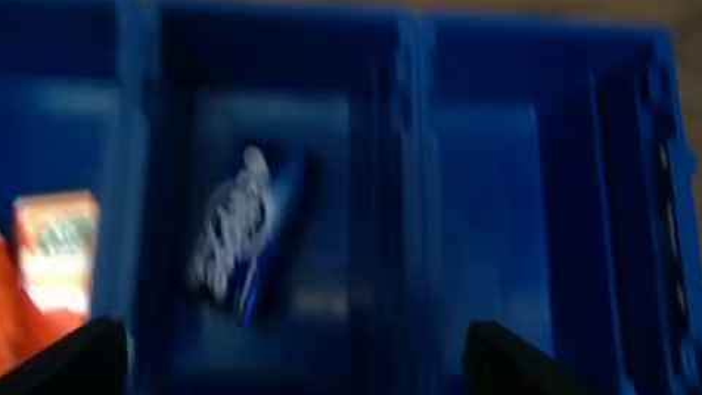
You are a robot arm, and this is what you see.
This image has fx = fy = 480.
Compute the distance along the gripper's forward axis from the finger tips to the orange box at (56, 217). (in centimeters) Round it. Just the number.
9
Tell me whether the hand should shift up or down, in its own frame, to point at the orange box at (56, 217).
down
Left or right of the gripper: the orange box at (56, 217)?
left
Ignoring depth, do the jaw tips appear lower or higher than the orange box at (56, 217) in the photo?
lower
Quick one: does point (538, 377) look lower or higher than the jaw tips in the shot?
lower
